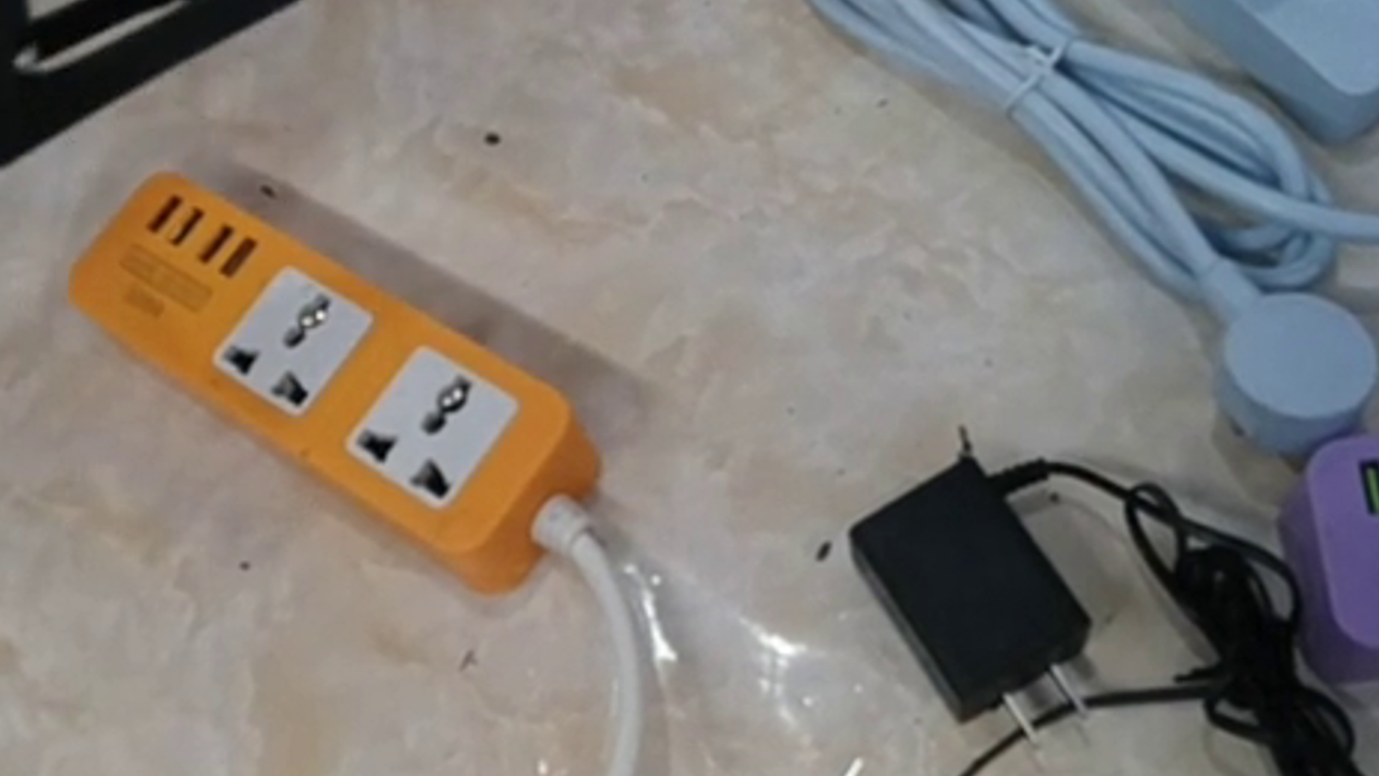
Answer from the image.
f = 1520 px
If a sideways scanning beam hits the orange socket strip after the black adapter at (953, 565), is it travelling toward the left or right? left
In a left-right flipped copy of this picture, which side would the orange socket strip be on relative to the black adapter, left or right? right
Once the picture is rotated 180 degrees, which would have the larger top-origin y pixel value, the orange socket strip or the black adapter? the orange socket strip
